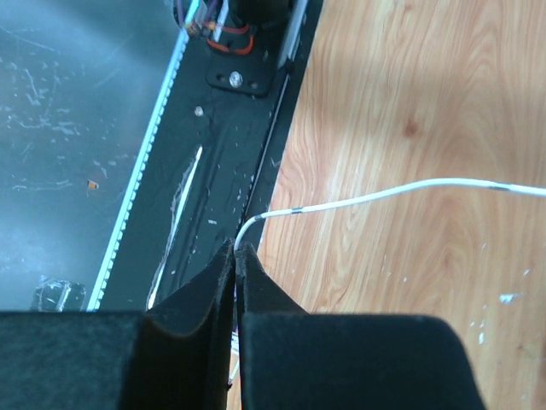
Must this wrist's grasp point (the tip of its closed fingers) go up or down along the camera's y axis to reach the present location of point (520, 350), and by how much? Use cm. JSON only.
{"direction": "down", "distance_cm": 10.7}

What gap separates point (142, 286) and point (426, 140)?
0.316 meters

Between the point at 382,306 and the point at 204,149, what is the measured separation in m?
0.233

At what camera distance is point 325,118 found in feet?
1.233

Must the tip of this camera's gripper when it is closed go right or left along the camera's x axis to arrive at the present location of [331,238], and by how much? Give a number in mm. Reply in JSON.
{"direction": "right", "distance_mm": 70}

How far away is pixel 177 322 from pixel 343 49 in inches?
14.84

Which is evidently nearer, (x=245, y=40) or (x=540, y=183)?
(x=540, y=183)

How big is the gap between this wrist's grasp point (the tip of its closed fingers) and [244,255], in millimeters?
23

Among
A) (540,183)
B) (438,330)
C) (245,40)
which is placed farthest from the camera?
(245,40)

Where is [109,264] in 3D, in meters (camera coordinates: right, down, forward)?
(-0.171, 0.062, 0.374)

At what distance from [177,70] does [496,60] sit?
1.066 ft

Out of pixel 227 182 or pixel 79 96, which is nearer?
pixel 227 182

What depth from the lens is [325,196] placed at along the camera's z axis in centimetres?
36.4

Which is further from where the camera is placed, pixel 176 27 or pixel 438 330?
pixel 176 27

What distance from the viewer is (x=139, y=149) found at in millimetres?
389

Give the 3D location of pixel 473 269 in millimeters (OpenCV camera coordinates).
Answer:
(180, 58, 339)

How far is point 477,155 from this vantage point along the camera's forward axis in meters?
0.354

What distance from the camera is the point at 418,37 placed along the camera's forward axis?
37.8cm

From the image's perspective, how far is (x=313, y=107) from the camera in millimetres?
379

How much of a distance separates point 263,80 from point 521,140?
253 mm

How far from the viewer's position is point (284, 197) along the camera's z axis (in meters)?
0.368

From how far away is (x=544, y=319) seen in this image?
327 mm

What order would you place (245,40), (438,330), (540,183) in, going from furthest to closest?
(245,40) > (540,183) > (438,330)

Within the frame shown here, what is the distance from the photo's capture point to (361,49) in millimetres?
383

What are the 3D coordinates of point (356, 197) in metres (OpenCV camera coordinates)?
(0.080, -0.007, 0.358)

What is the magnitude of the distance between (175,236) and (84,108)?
18.5 cm

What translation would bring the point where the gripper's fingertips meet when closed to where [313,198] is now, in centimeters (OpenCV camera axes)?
(5.3, -2.5, 21.6)
